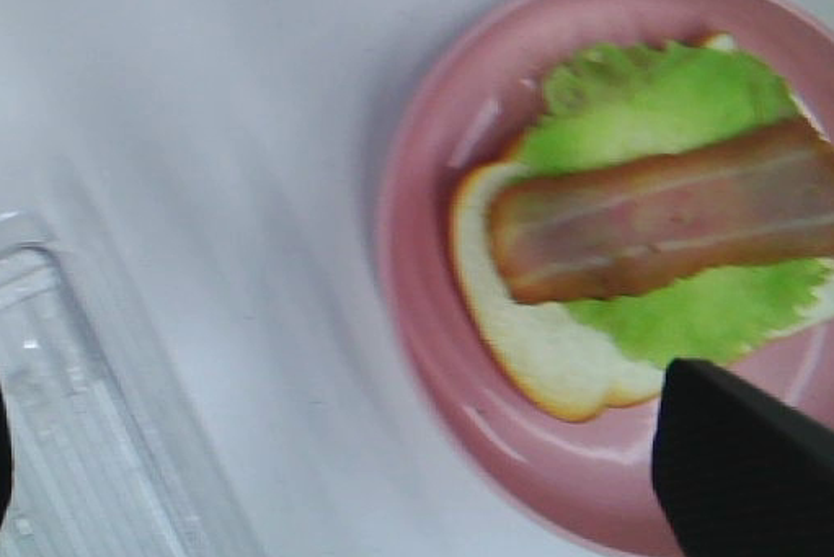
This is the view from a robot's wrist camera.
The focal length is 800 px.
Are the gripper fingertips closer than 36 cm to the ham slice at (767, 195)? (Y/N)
Y
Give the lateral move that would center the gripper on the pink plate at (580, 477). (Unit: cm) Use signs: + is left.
-9.6
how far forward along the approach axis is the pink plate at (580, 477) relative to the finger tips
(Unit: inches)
5.8
